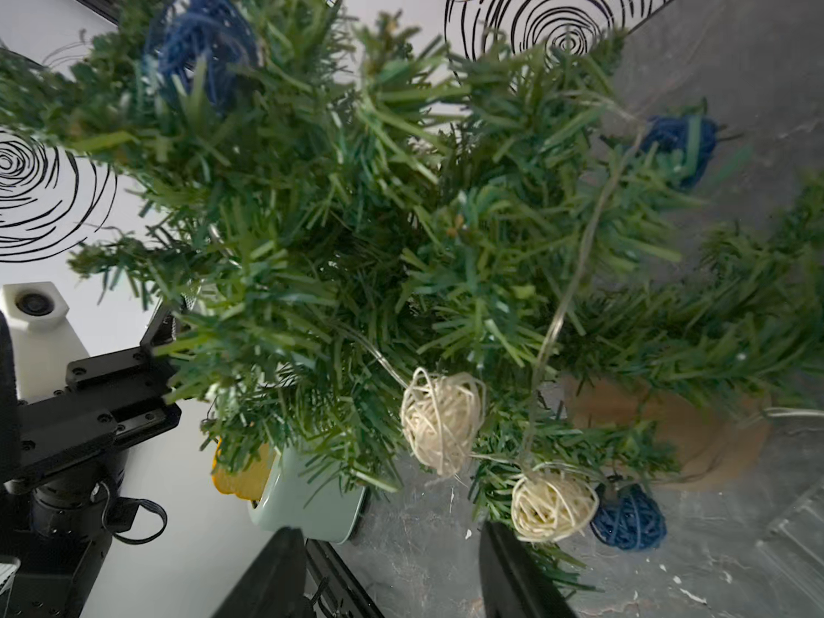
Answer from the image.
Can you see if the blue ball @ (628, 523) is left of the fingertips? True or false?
False.
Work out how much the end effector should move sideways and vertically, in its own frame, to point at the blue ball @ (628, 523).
It's 9.7 centimetres right and 4.7 centimetres down in the gripper's frame.
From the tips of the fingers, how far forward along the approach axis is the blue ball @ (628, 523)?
4.2 centimetres ahead.
